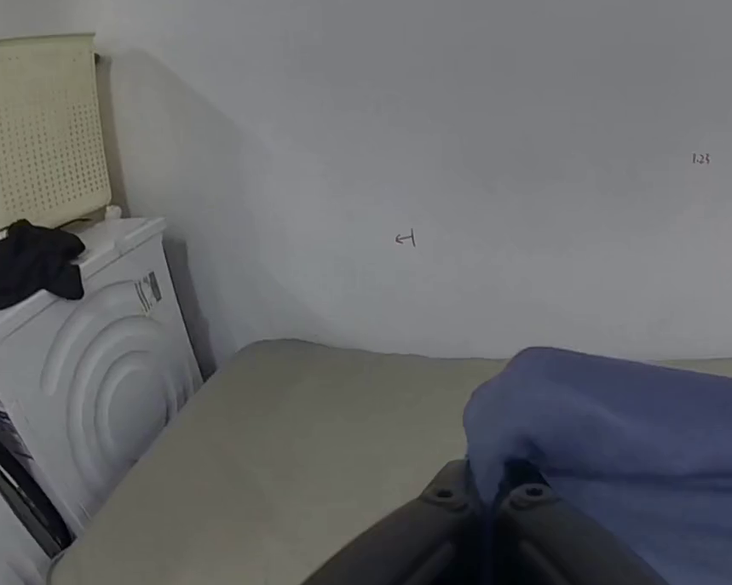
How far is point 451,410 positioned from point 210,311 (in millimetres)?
756

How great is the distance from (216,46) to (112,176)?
50.2 cm

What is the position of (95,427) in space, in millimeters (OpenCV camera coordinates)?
(-574, 276, 902)

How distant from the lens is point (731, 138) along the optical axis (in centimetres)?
73.8

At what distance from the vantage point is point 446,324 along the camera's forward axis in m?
1.12

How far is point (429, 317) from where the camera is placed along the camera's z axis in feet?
3.69

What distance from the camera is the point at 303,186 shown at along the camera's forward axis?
1090mm

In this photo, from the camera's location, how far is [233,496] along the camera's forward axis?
2.493ft

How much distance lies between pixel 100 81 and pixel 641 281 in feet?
4.84

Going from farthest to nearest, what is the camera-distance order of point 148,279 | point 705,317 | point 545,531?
point 148,279 → point 705,317 → point 545,531

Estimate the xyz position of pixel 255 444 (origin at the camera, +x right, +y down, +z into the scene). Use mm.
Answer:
(-215, 280, 872)

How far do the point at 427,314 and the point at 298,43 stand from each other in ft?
2.23

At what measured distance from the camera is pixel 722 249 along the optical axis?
2.740 feet

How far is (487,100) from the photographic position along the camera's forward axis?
882 millimetres

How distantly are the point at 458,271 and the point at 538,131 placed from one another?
0.35 meters

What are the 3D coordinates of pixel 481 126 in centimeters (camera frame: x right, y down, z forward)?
(22.1, -33.4, 90.8)

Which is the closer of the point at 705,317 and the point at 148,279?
the point at 705,317

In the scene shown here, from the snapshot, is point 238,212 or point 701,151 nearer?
point 701,151

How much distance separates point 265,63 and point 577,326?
0.92 m

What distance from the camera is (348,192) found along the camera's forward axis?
1.06m

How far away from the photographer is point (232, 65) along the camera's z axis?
102.3cm

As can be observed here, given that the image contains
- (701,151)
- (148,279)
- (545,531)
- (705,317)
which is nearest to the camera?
(545,531)

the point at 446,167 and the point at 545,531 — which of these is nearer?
the point at 545,531
